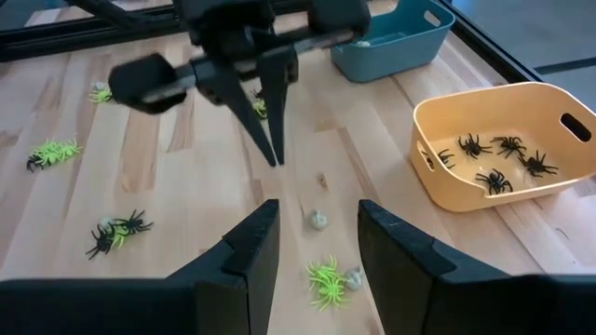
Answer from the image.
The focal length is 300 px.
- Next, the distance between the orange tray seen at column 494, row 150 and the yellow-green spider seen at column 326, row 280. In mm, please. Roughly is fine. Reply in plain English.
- My estimate is 223mm.
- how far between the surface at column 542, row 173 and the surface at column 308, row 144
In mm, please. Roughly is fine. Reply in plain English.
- Straight line: 233mm.
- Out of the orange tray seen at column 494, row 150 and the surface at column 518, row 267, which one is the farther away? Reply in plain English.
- Probably the orange tray seen at column 494, row 150.
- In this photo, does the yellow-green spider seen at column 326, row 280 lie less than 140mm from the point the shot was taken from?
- no
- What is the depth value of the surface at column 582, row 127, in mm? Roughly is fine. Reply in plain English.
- 275mm, roughly.
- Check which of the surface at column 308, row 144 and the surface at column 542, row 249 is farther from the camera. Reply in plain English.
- It's the surface at column 308, row 144.
